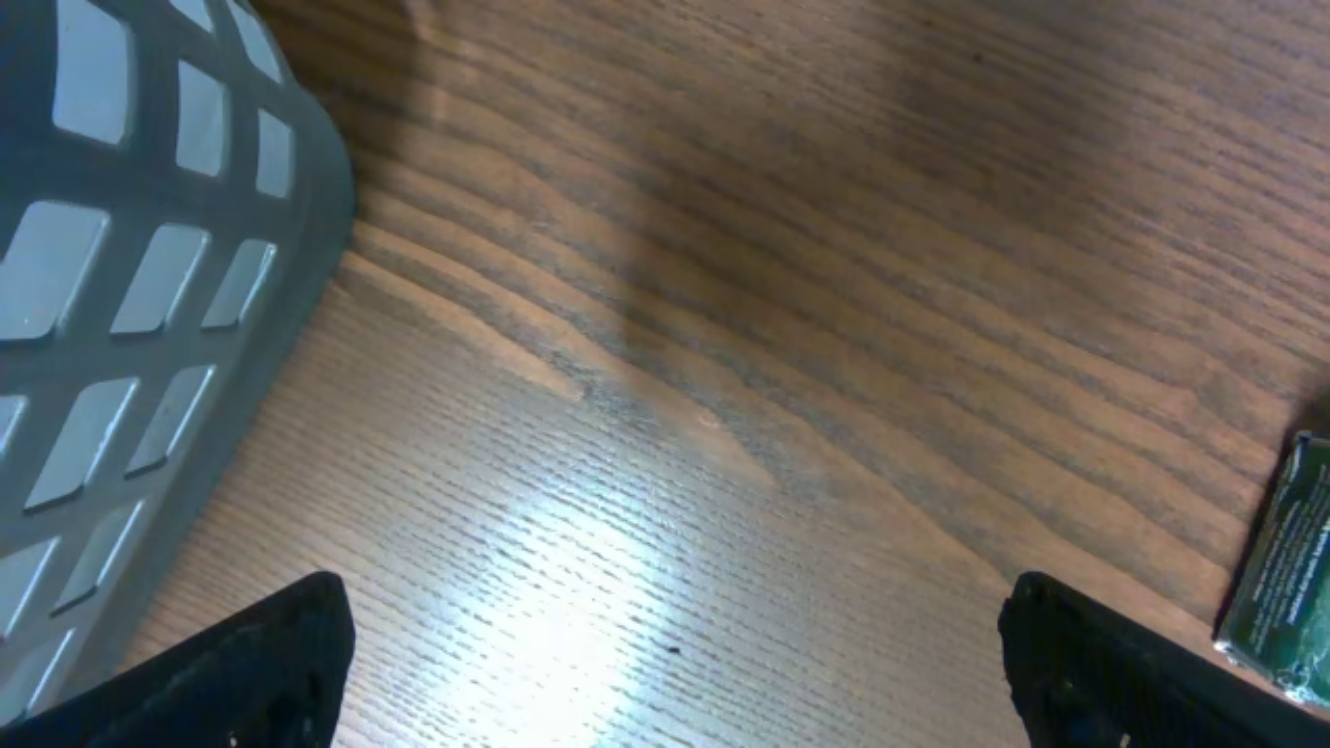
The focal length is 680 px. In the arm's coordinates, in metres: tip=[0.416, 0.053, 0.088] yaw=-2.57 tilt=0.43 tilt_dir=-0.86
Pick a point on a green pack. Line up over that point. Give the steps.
Green pack: at (1272, 640)
Where the gripper would land: (689, 483)
Offset right in the image: about 0.151 m
Offset up in the image: about -0.034 m
Image right, in the arm's axes = (cos(yaw), sin(yaw)) = (cos(-2.57), sin(-2.57)) = (-0.841, -0.541)
Image up, in the arm's axes = (-sin(yaw), cos(yaw)) = (0.541, -0.841)
Move = offset right * image right + offset up * image up = 0.151 * (-0.841, -0.541) + (-0.034) * (0.541, -0.841) = (-0.145, -0.053) m
Target = tip + move = (0.416, 0.053) + (-0.145, -0.053) = (0.271, 0.000) m
Distance to move = sqrt((-0.145)^2 + (-0.053)^2) = 0.154 m
Lined up already (within 0.02 m)? 0.154 >= 0.02, so no
